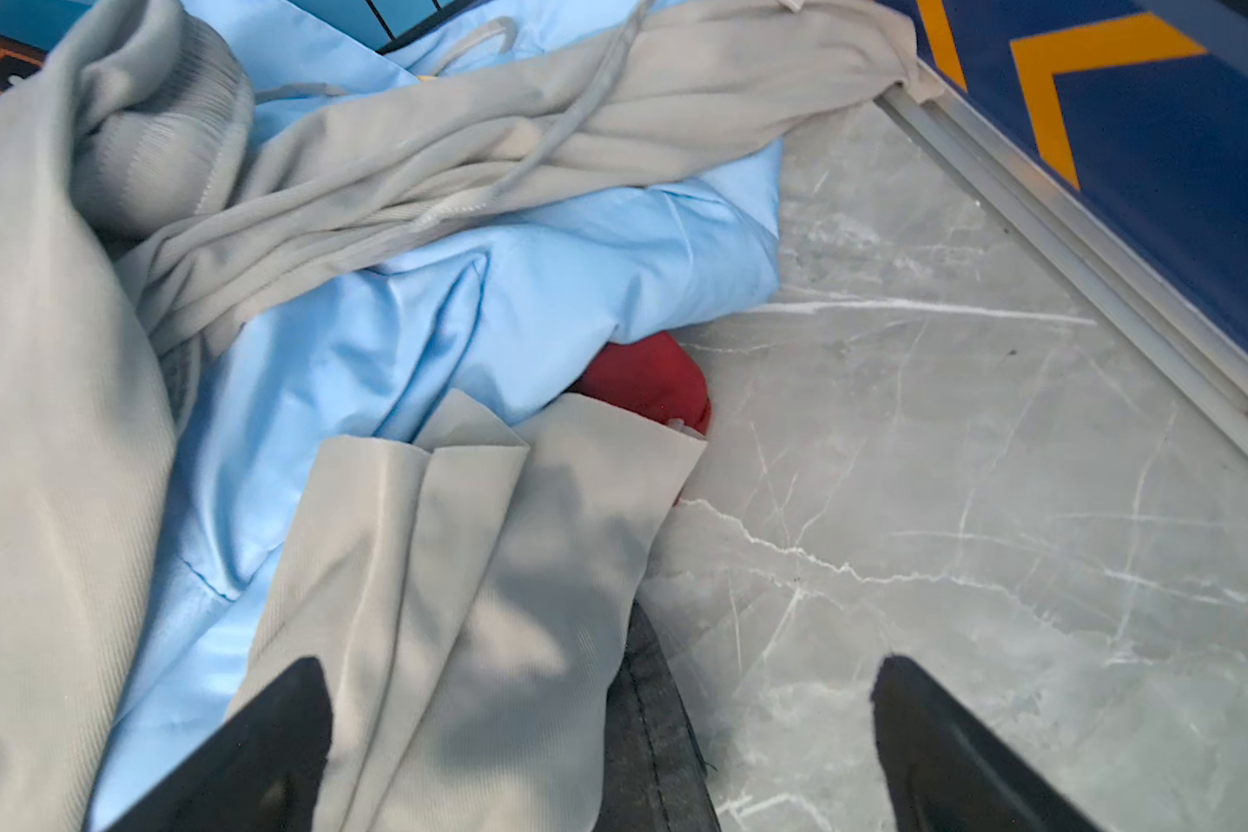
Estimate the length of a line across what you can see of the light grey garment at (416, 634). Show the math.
Real size: about 10.9 cm
Endpoints: (270, 592), (606, 690)
Size in pixels = sqrt((606 - 270)^2 + (690 - 592)^2) = 350 px
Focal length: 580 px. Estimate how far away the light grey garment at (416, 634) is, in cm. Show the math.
Depth = focal length * real size / size in pixels = 580 * 10.9 / 350 = 18.1 cm
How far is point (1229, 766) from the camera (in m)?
0.188
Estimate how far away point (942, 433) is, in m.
0.245
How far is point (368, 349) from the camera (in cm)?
21.8
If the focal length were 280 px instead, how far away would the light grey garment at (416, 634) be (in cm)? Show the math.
Depth = focal length * real size / size in pixels = 280 * 10.9 / 350 = 8.7 cm
